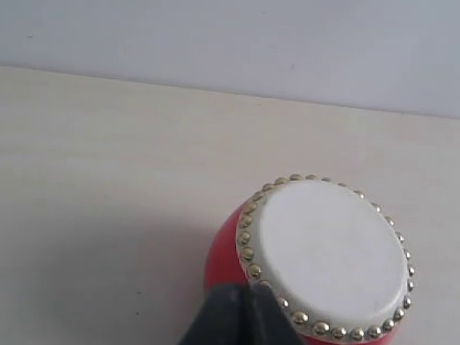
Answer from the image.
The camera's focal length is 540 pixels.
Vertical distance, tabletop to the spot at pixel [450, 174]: 0 mm
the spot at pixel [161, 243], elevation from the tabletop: 0 mm
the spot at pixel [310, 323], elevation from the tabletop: 102 mm
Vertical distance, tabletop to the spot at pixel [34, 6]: 71 mm
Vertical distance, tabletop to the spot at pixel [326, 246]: 109 mm
